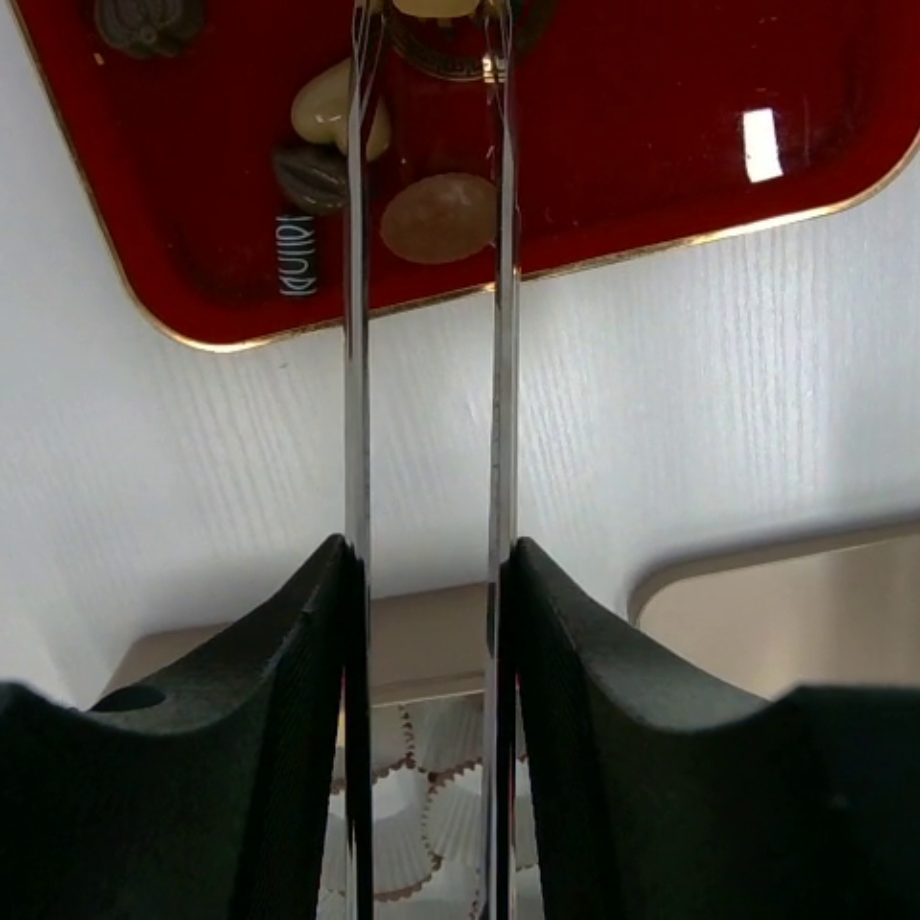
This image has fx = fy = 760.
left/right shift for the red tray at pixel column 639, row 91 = 6 cm to the right
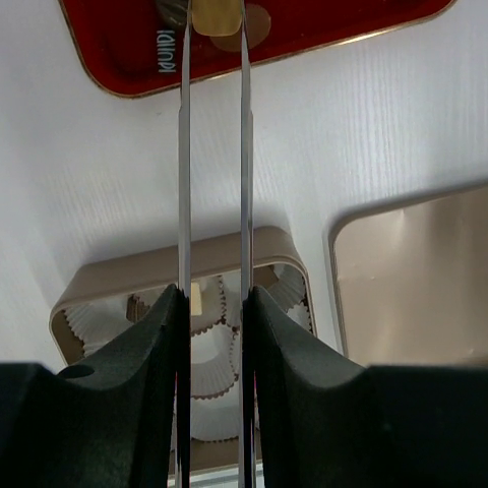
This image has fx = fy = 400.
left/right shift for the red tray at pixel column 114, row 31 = 7 cm to the left
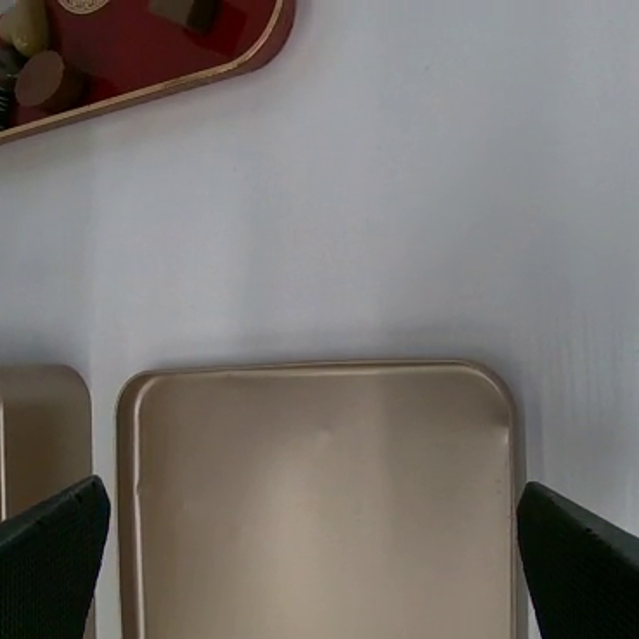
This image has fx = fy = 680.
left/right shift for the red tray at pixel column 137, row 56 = 9 cm to the left
